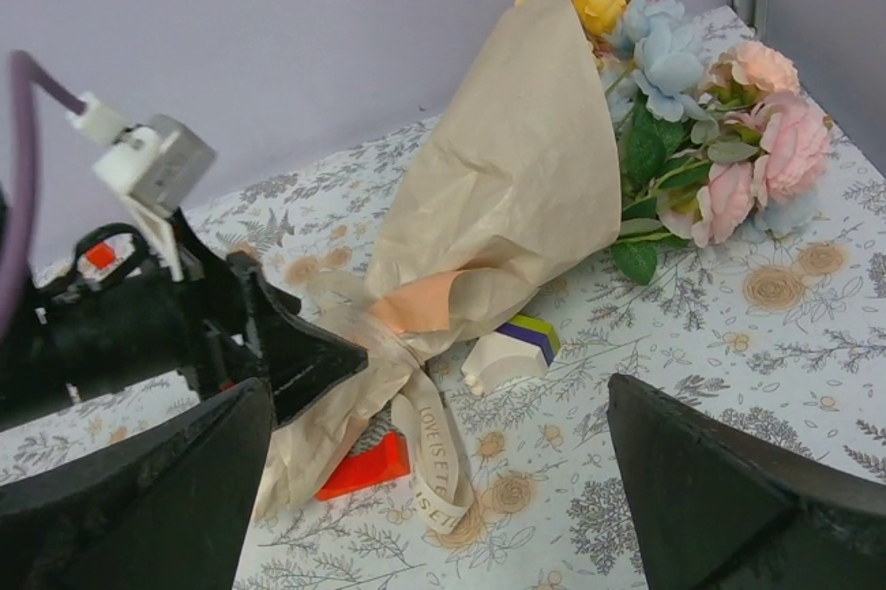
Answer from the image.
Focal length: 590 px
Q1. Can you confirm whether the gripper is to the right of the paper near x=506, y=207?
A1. No

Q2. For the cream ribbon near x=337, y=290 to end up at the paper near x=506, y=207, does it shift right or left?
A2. right

